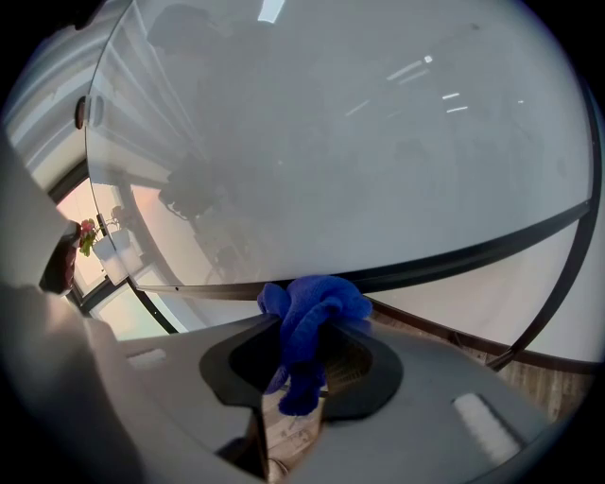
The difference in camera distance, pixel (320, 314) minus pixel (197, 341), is 1.4 inches.
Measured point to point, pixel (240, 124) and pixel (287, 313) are 4.7 inches apart.
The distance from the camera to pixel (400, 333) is 2.4 inches.
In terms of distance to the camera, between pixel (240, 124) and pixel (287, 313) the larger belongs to pixel (287, 313).
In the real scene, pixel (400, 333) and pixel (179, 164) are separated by 7.4 inches, point to point.
